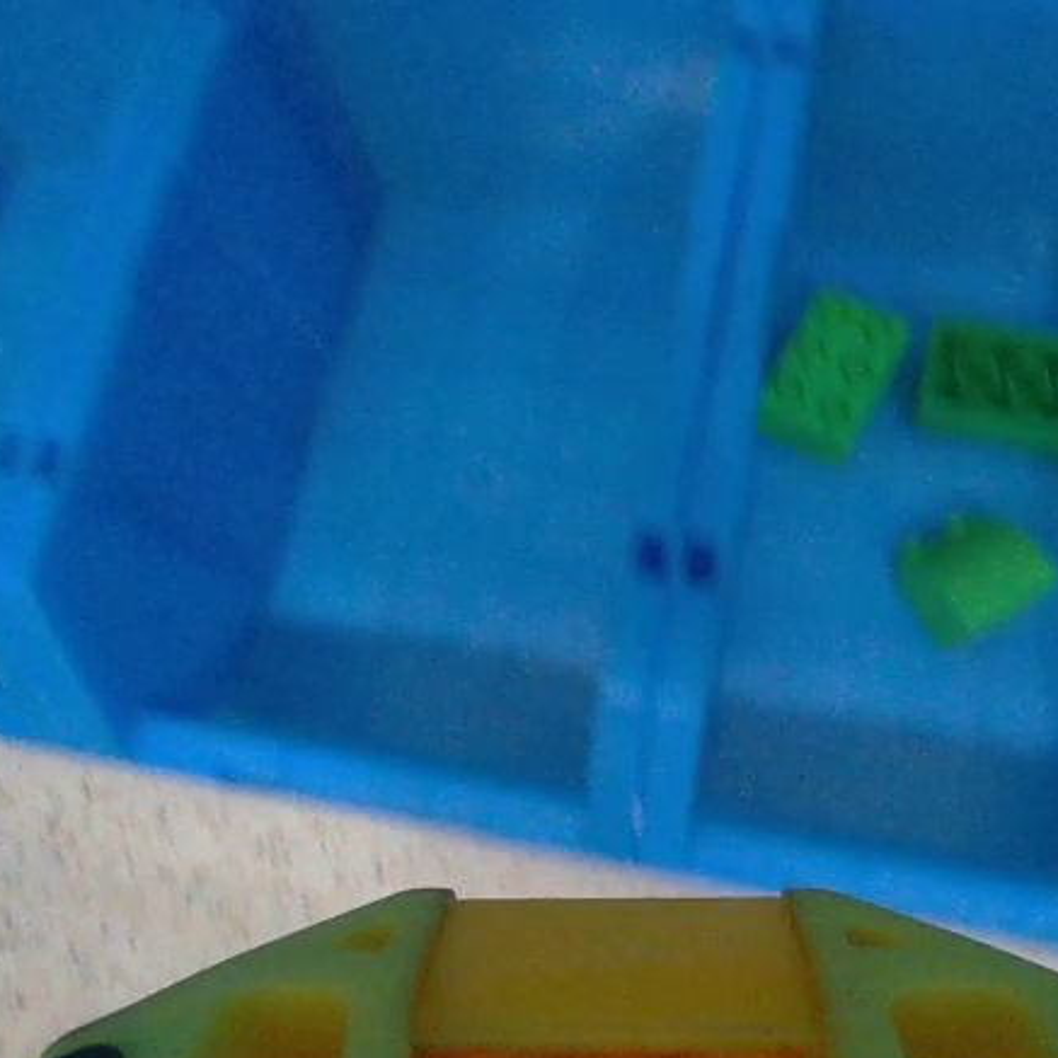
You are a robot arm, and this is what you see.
Question: To get to the lighter green lego at pixel (836, 369), must the green brick at pixel (1056, 398) move right or left in the picture?
Answer: Left.

Question: Is the lighter green lego at pixel (836, 369) over 6cm wide? Reply YES or NO.
Answer: NO.

